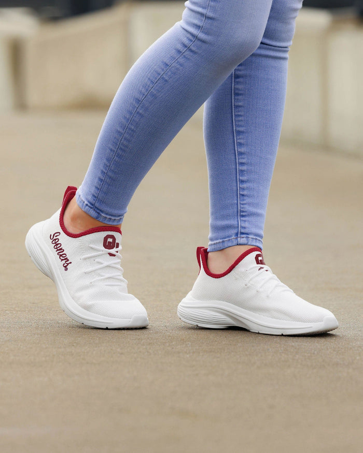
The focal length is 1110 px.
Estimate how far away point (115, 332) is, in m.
1.767
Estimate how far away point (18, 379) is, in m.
1.511
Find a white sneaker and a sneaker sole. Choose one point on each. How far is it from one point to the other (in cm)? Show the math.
White sneaker: pixel (251, 300), depth ≈ 179.4 cm
Sneaker sole: pixel (244, 319), depth ≈ 179.6 cm
Gap in the image plane ≈ 3.3 cm
Depth gap = 179.6 − 179.4 = 0.2 cm
Distance = √(gap in the image plane² + depth gap²) = √(3.3² + 0.2²) = 3.3 cm
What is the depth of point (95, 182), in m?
1.736
